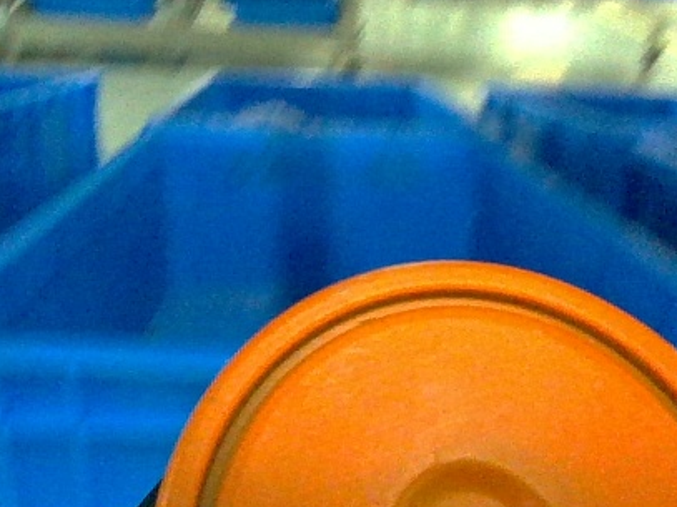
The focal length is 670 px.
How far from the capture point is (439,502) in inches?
3.11

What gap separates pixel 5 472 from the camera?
22.6 cm

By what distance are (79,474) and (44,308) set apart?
5.00 inches

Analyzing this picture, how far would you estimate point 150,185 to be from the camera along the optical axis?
56.0 centimetres

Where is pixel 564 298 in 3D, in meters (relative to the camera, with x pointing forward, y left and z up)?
(0.074, -0.025, -0.005)

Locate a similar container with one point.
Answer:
(330, 235)

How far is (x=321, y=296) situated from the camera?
0.07 meters

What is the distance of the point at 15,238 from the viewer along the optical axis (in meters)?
0.31

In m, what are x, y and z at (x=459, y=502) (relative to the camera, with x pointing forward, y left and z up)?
(0.079, -0.014, -0.029)

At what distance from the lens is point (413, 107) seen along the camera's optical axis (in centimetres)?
105.9

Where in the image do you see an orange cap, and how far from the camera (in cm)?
(471, 457), 8.0 cm

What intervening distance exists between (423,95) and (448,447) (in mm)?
965

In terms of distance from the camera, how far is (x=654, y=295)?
0.31 metres

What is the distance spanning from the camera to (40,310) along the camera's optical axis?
0.33 meters
